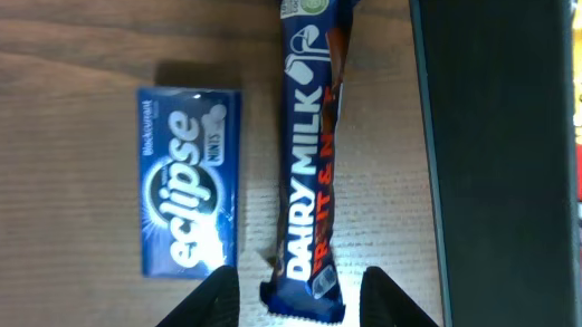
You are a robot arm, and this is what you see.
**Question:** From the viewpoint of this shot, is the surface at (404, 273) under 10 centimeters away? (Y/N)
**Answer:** N

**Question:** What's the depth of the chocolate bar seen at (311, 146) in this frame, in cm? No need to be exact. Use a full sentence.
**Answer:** Relative to the camera, the chocolate bar seen at (311, 146) sits at a depth of 13 centimeters.

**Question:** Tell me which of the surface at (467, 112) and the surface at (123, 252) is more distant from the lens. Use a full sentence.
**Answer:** Between the surface at (467, 112) and the surface at (123, 252), the greater distance from the camera belongs to the surface at (123, 252).

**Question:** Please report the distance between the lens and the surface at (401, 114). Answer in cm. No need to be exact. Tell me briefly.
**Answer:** The depth of the surface at (401, 114) is 16 centimeters.

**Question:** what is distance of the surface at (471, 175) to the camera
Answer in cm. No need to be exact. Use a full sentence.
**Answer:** The photo places the surface at (471, 175) at a depth of 13 centimeters.

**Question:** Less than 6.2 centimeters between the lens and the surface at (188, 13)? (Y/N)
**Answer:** N

